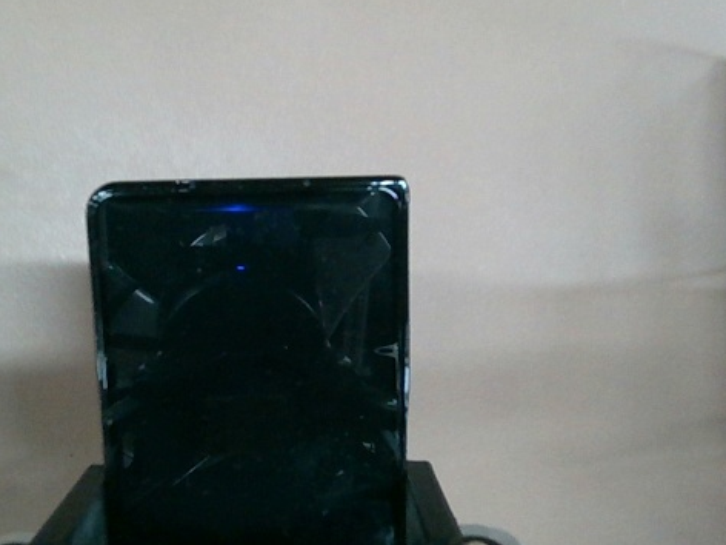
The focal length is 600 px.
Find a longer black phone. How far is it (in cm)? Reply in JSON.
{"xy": [249, 376], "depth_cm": 13.2}
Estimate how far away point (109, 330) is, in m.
0.131
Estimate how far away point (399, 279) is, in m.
0.132
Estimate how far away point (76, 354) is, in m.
0.219
